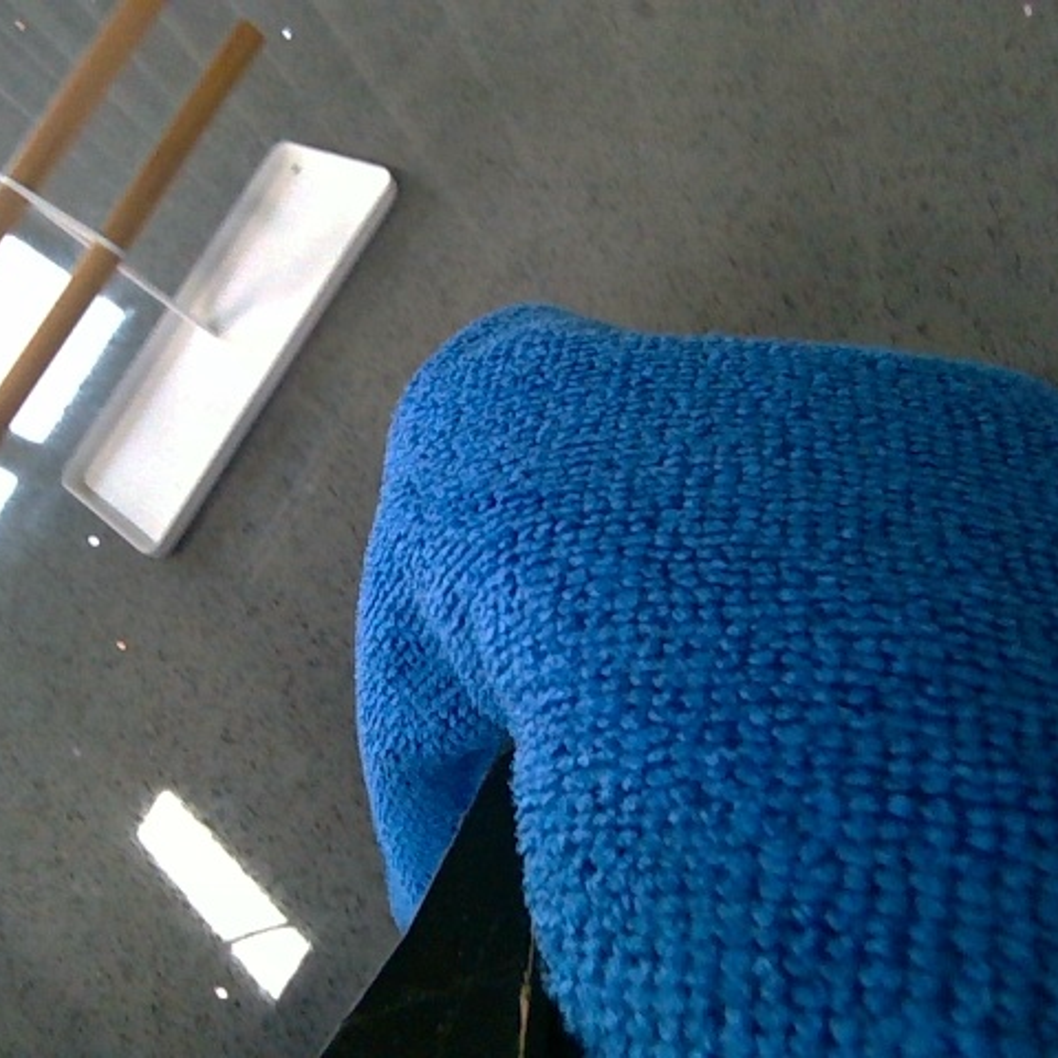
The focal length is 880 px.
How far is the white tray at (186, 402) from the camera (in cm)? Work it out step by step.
Real size ≈ 24.4 cm
Edge pixels: (108, 524), (344, 157)
Size in pixels = √((344 − 108)² + (524 − 157)²) = 436 px
Distance = focal length × real size ÷ size in pixels = 880 × 24.4 ÷ 436 = 49.2 cm
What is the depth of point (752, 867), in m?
0.056
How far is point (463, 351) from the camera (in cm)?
9.4
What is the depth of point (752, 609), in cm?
6.1
